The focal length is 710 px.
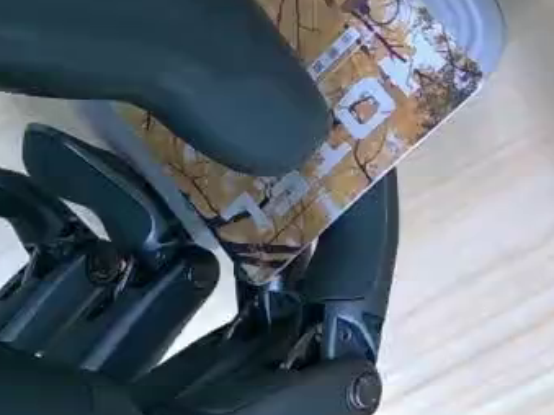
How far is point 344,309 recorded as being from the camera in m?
0.133

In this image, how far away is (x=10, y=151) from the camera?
0.194 metres

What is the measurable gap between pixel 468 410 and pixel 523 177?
6.9 cm

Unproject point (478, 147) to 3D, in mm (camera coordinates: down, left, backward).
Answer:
(-15, -50, -173)

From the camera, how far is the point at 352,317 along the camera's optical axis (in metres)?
0.133

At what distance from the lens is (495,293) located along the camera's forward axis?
0.184m

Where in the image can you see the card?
(337,82)

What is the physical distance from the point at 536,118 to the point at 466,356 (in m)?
0.067

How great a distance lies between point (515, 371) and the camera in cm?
19.0

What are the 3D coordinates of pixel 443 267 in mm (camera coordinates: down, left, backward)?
(16, -44, -183)

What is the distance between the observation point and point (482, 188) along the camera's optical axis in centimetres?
17.6

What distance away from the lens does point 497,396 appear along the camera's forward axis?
7.59 inches

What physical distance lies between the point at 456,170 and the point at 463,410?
0.229 ft

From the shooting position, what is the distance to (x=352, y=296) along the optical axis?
0.133 m

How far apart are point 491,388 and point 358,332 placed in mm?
78
